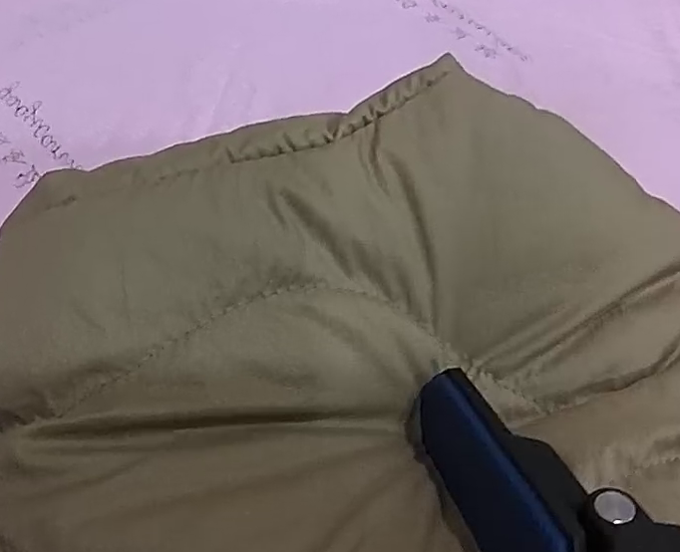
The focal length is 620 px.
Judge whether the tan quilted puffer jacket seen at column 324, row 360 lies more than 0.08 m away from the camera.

yes

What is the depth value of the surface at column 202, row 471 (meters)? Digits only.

0.098

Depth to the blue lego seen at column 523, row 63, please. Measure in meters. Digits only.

not in this picture

